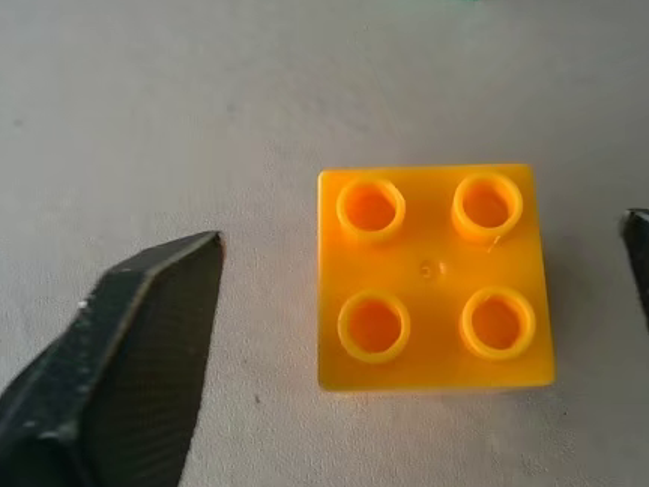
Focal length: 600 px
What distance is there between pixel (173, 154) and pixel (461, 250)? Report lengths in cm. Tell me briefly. The Euclidean distance from pixel (173, 154) to pixel (461, 250) measures 8 cm.
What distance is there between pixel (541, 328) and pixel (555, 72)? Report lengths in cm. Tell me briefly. The Euclidean distance from pixel (541, 328) to pixel (555, 72) measures 8 cm.
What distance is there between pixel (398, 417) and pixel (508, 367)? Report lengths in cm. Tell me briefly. The Euclidean distance from pixel (398, 417) to pixel (508, 367) measures 3 cm.
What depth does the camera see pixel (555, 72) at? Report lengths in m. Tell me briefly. Measured from the camera, pixel (555, 72) is 0.14 m away.
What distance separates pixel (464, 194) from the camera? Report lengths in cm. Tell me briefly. The range from the camera to pixel (464, 194) is 10 cm.
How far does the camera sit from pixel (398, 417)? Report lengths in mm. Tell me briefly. The distance between the lens and pixel (398, 417) is 121 mm.
